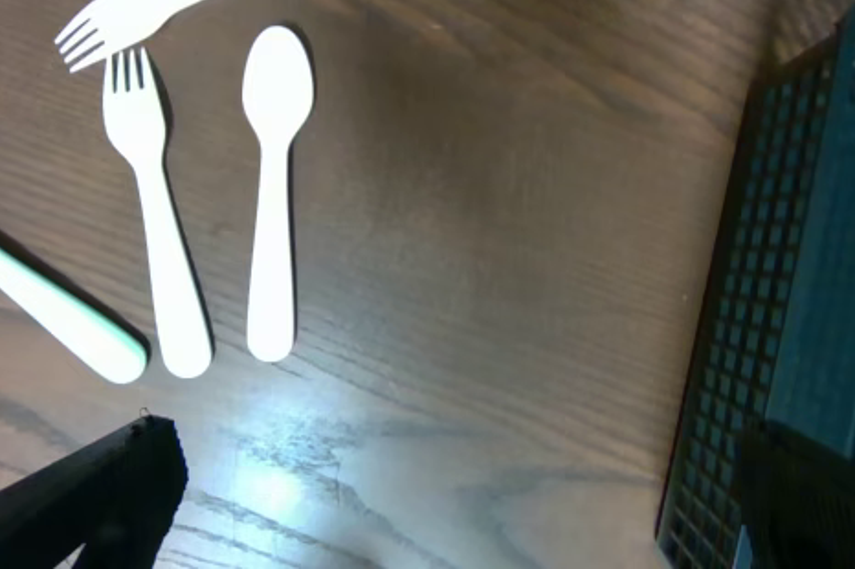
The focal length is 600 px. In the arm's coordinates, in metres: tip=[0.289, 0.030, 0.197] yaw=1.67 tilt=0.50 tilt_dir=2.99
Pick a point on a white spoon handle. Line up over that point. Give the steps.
White spoon handle: at (270, 285)
Spot straight below the gripper: (395, 316)
Error right in the picture ≈ -0.062 m
Error up in the picture ≈ 0.015 m
Picture right, in the arm's axes = (cos(yaw), sin(yaw)) = (cos(1.67), sin(1.67)) = (-0.099, 0.995)
Picture up, in the arm's axes = (-sin(yaw), cos(yaw)) = (-0.995, -0.099)
Move = error right × picture right + error up × picture up = -0.062 × (-0.099, 0.995) + 0.015 × (-0.995, -0.099) = (-0.009, -0.063) m
Target = tip + move = (0.289, 0.030) + (-0.009, -0.063) = (0.280, -0.033) m
Length of the move = √((-0.009)² + (-0.063)²) = 0.064 m
Lined up before the move (within 0.02 m)? 0.064 ≥ 0.02, so no
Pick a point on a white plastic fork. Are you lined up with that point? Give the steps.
White plastic fork: at (131, 107)
Spot straight below the gripper: (395, 316)
Error right in the picture ≈ -0.129 m
Error up in the picture ≈ 0.101 m
Picture right, in the arm's axes = (cos(yaw), sin(yaw)) = (cos(1.67), sin(1.67)) = (-0.099, 0.995)
Picture up, in the arm's axes = (-sin(yaw), cos(yaw)) = (-0.995, -0.099)
Move = error right × picture right + error up × picture up = -0.129 × (-0.099, 0.995) + 0.101 × (-0.995, -0.099) = (-0.088, -0.138) m
Target = tip + move = (0.289, 0.030) + (-0.088, -0.138) = (0.201, -0.108) m
Length of the move = √((-0.088)² + (-0.138)²) = 0.164 m
Lined up (within 0.02 m)? 0.164 ≥ 0.02, so no
